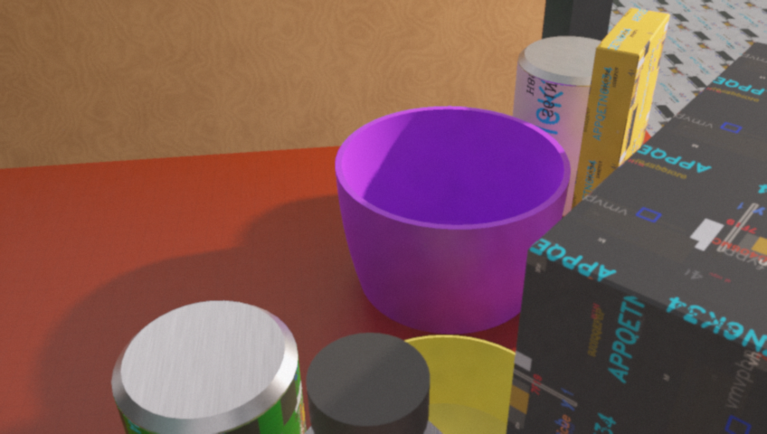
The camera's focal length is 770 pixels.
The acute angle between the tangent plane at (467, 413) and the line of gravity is 90°.
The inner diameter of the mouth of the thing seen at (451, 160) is 13.0 cm.
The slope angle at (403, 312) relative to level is 77°.
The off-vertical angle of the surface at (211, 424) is 45°.
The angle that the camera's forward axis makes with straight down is 55°.
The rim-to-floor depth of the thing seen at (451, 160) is 8.3 cm.
